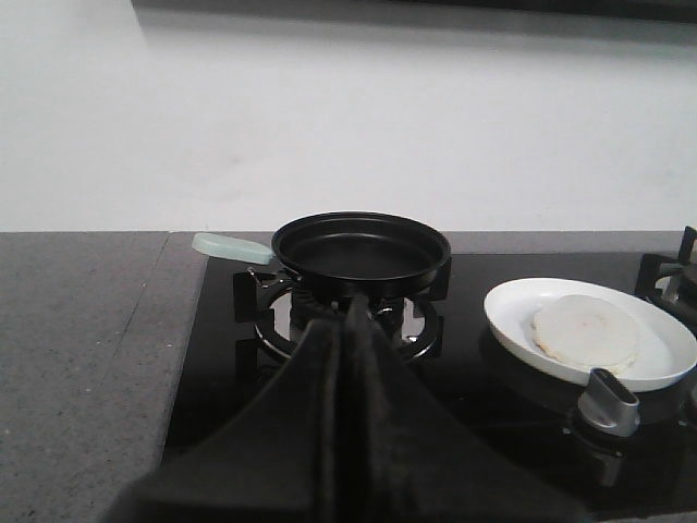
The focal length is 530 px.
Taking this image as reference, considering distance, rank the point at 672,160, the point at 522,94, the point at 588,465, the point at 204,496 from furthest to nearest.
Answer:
the point at 672,160 → the point at 522,94 → the point at 588,465 → the point at 204,496

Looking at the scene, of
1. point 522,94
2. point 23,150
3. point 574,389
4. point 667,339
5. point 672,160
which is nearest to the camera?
point 574,389

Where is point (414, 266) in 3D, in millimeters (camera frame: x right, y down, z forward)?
(62, 28, 512)

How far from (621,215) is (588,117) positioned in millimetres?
179

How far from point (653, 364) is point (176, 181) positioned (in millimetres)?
588

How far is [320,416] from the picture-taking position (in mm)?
79

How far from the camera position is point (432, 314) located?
1.728 ft

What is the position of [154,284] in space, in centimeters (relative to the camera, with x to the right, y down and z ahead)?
(-21.5, 5.2, 59.0)

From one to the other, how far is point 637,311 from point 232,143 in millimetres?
517

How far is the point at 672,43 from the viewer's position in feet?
2.449

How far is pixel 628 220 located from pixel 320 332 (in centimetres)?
86.9

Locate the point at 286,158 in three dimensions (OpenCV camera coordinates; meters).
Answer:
(-0.086, -0.108, 0.731)

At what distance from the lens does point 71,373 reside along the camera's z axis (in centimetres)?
43.6

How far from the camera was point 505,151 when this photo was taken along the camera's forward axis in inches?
30.52

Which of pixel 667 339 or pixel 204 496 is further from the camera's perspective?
pixel 667 339

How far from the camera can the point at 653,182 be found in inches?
32.85

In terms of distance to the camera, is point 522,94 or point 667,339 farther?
point 522,94

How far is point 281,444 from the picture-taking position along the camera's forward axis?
67 millimetres

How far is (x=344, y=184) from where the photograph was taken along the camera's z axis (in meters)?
0.759

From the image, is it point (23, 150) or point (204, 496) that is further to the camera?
point (23, 150)

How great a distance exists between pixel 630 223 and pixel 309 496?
0.923 m

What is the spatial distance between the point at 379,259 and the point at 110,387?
26.2 centimetres

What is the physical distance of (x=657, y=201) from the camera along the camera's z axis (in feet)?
2.782
